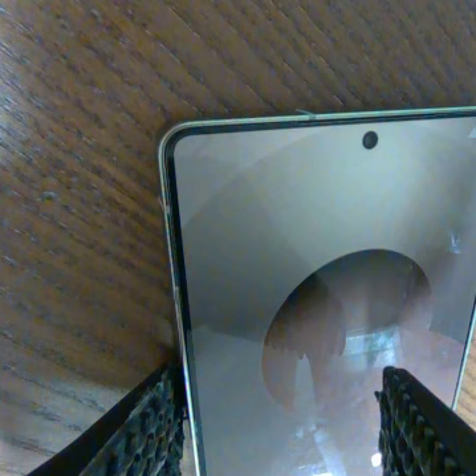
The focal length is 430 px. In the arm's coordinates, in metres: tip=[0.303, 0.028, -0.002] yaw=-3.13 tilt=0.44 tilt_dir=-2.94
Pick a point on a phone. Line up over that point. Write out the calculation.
Phone: pixel (330, 207)
Where the gripper would land: (279, 382)
Gap right in the picture ≈ 0.009 m
Gap up in the picture ≈ 0.042 m
Picture right, in the arm's axes = (cos(yaw), sin(yaw)) = (cos(-3.13), sin(-3.13)) = (-1.000, -0.012)
Picture up, in the arm's axes = (-sin(yaw), cos(yaw)) = (0.012, -1.000)
Move = gap right * picture right + gap up * picture up = 0.009 * (-1.000, -0.012) + 0.042 * (0.012, -1.000) = (-0.008, -0.042) m
Target = tip + move = (0.303, 0.028) + (-0.008, -0.042) = (0.295, -0.014) m
Length of the move = sqrt((-0.008)^2 + (-0.042)^2) = 0.043 m
Lined up to begin with (within 0.02 m)? 0.043 >= 0.02, so no
